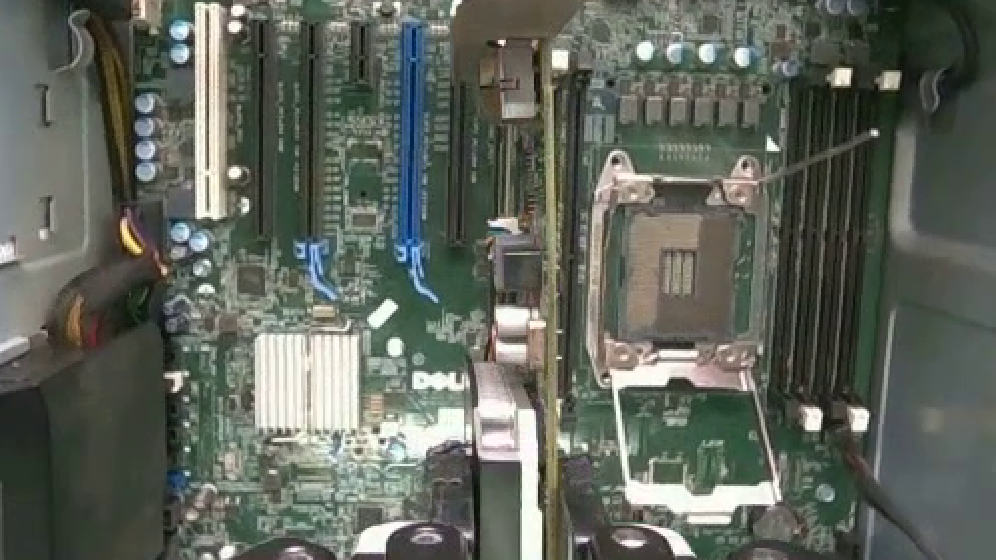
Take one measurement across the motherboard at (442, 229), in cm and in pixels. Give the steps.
Actual size: about 30.5 cm
Edges: (166, 238), (883, 215)
Size in pixels = sqrt((883 - 166)^2 + (238 - 215)^2) = 717 px
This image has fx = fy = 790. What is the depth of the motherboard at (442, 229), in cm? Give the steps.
Depth = focal length * actual size / size in pixels = 790 * 30.5 / 717 = 33.6 cm
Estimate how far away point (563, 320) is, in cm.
33.7
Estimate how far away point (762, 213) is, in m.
0.338
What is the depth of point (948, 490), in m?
0.299
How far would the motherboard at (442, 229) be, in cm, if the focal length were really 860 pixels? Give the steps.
Depth = focal length * actual size / size in pixels = 860 * 30.5 / 717 = 36.6 cm
